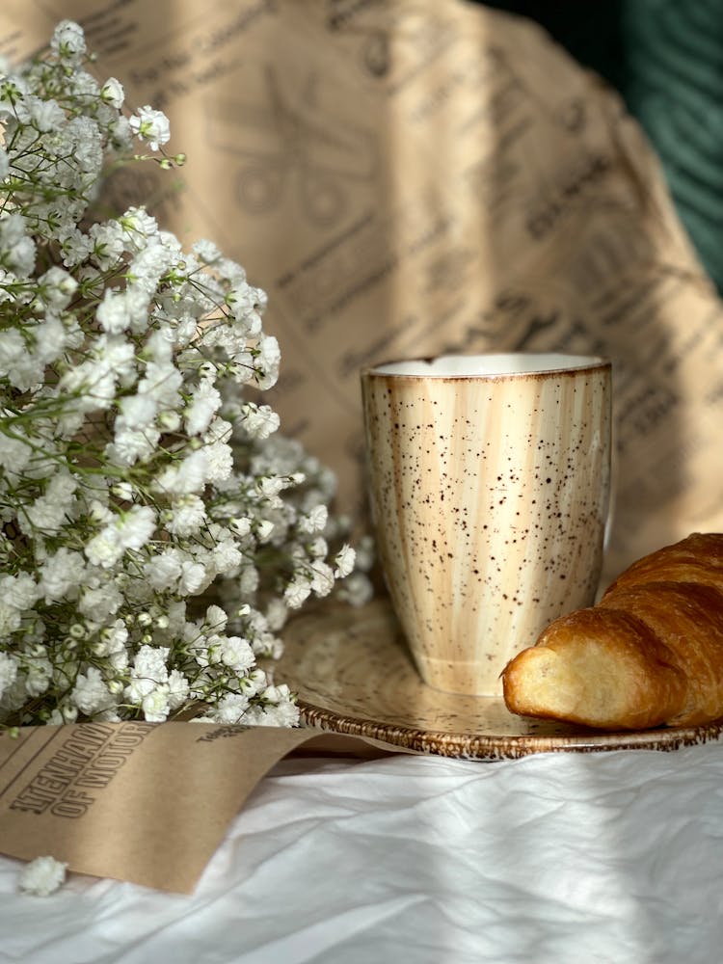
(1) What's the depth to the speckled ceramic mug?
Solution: 54.8 cm
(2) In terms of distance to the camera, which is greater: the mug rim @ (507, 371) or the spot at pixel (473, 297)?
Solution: the spot at pixel (473, 297)
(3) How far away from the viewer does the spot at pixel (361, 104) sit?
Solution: 71.4 cm
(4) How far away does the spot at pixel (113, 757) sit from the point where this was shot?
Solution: 47.2 cm
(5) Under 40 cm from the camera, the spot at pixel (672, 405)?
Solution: no
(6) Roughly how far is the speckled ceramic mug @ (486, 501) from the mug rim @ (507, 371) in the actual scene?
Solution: 7.6 cm
